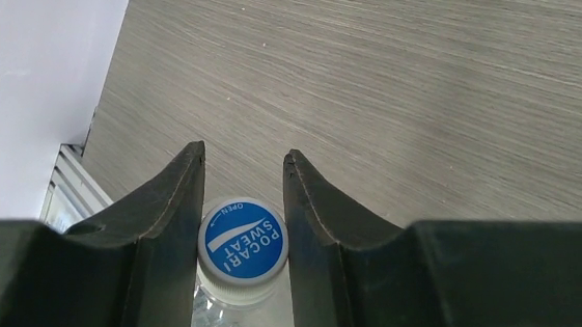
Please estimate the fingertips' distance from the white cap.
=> 34 millimeters
